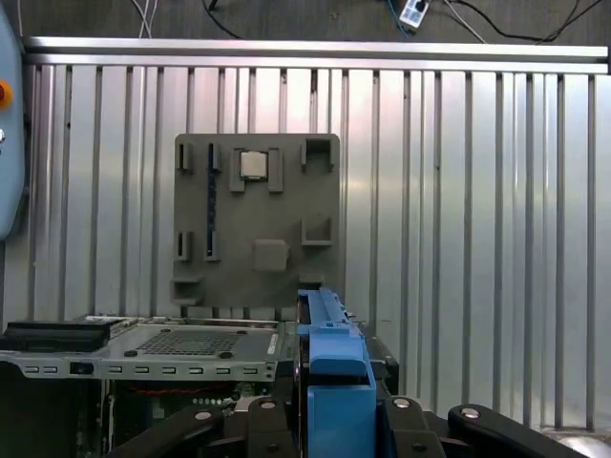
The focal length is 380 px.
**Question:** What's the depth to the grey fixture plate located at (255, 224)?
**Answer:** It's roughly 47 centimetres from the lens.

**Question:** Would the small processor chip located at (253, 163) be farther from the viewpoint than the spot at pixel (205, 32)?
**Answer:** No.

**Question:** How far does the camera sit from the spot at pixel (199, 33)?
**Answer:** Approximately 135 centimetres.

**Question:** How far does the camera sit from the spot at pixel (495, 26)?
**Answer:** Estimated at 135 centimetres.

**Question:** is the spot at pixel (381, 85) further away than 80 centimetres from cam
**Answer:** No.

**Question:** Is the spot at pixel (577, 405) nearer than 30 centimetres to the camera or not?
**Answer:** No.

